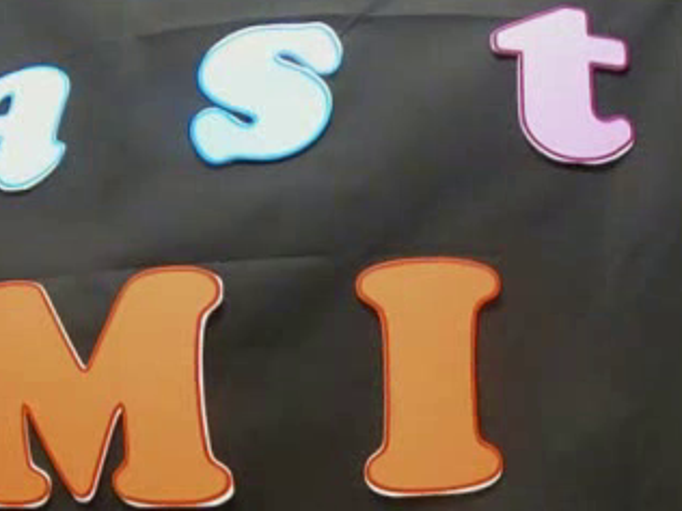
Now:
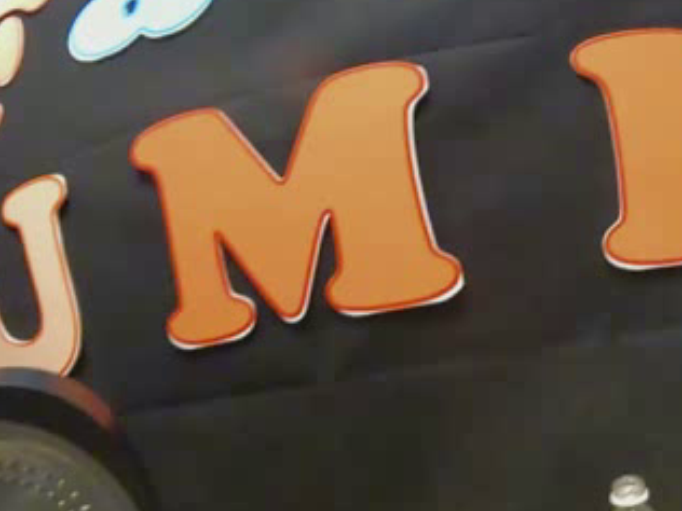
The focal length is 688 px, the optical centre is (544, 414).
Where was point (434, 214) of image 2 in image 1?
[213, 424]
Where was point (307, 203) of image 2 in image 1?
[104, 394]
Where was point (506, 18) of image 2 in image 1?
[307, 233]
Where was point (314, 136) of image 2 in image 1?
[116, 330]
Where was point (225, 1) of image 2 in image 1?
[70, 166]
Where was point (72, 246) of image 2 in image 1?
out of view
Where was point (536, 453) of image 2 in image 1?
out of view
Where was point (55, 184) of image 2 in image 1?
out of view
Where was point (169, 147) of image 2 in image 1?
out of view
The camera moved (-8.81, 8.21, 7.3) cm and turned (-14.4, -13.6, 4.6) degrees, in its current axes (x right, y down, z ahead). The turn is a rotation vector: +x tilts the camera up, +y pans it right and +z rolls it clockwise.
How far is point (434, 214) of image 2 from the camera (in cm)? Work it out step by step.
Match in image 1: (213, 424)
Lens distortion: too large to triangulate
Depth by eye ≈ 70.5 cm
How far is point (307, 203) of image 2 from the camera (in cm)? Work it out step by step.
Match in image 1: (104, 394)
Lens distortion: too large to triangulate
Depth by eye ≈ 69.7 cm
